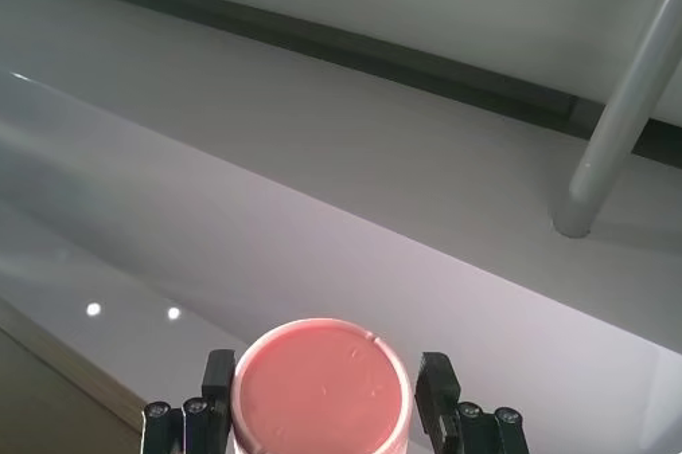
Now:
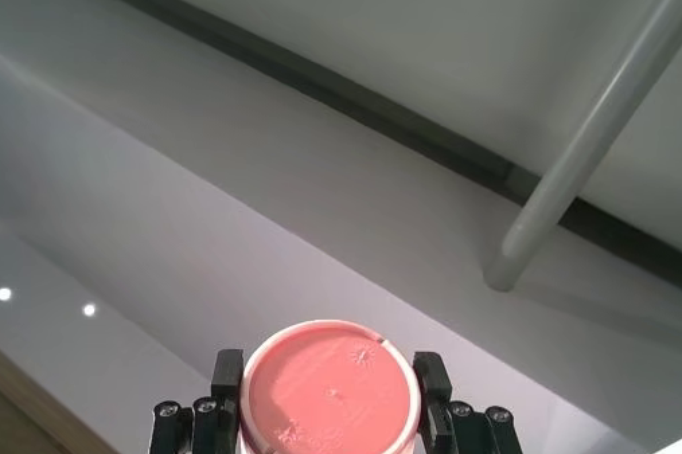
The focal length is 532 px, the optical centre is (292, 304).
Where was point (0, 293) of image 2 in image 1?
[90, 309]
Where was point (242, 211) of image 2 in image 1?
[291, 196]
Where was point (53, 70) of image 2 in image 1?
[96, 92]
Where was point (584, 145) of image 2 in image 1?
[648, 61]
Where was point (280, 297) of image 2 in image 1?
[342, 277]
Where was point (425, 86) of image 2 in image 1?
[465, 33]
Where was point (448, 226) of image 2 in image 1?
[508, 177]
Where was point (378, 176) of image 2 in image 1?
[427, 137]
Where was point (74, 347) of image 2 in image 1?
[158, 351]
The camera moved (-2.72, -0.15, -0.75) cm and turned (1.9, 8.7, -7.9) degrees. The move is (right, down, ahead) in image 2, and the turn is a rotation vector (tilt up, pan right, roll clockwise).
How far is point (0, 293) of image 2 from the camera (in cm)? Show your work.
Match in image 1: (90, 309)
Lens distortion: small
With the camera's turn undone = (90, 309) rotated by (-1.9, -8.7, 7.9) degrees = (-9, 292)
Disparity in x = -9 - 0 = -9 px, too small to triangulate
Estimated depth ≈ 136.8 cm
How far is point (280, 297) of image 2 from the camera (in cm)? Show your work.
Match in image 1: (342, 277)
Lens distortion: small
With the camera's turn undone = (342, 277) rotated by (-1.9, -8.7, 7.9) degrees = (263, 296)
Disparity in x = 263 - 280 = -17 px
Pixels from centre = 263 - 292 = -29 px
Depth = (focal length × move right - pixels from centre × move ahead) / disparity = (532 × (-2.72) - (-29) × (-0.75)) / (-17) = (-1447.04 - 21.75) / (-17) = -1468.79 / (-17) = 86.4 cm
